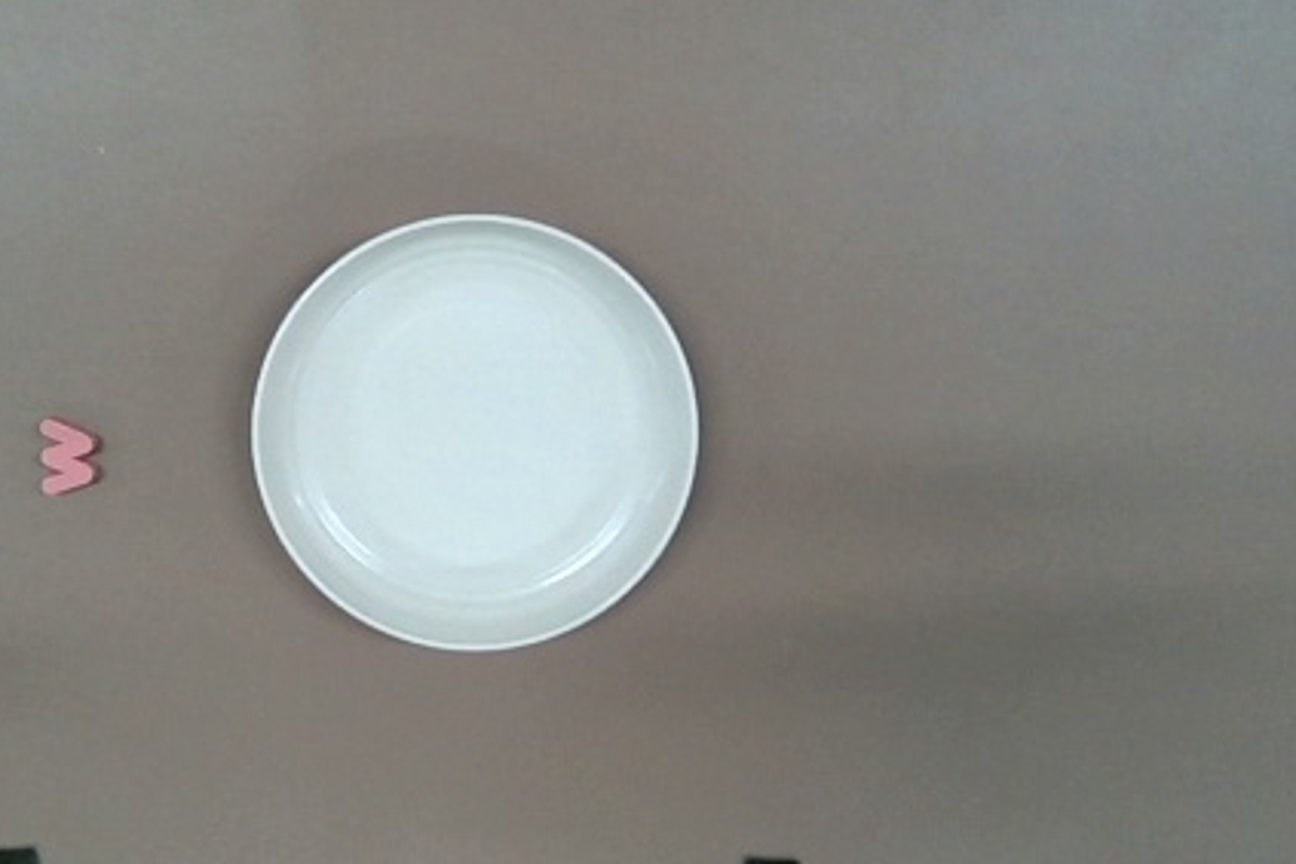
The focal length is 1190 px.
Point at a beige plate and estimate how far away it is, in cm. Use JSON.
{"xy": [476, 430], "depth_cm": 55.0}
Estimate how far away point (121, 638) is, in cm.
57.5
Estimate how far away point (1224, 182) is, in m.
0.532
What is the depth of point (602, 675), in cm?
57.9
